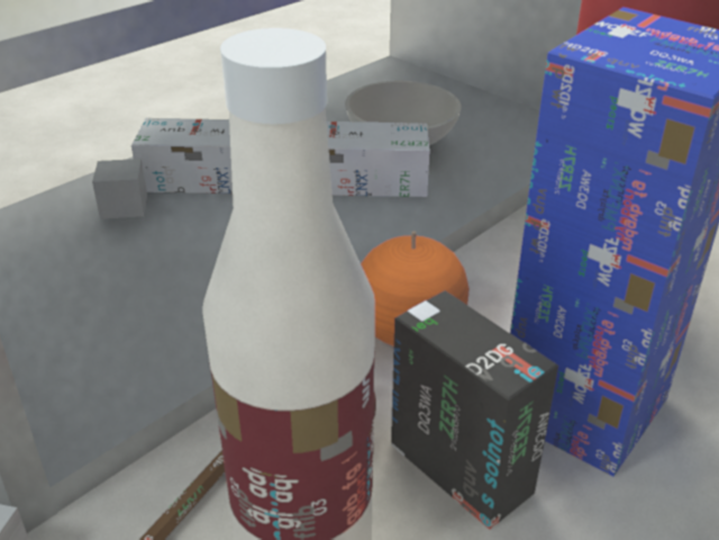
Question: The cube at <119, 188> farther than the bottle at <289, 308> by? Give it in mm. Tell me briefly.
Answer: 286 millimetres behind.

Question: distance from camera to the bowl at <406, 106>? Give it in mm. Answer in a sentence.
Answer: The depth is 682 millimetres.

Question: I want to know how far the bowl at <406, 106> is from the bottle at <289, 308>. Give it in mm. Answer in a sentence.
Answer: That's roughly 443 millimetres.

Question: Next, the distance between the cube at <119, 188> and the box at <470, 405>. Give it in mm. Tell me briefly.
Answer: Close to 304 millimetres.

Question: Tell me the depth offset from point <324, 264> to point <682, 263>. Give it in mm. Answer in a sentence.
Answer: Depth difference is 81 millimetres.

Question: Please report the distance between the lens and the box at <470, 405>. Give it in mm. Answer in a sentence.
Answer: I'd say 356 millimetres.

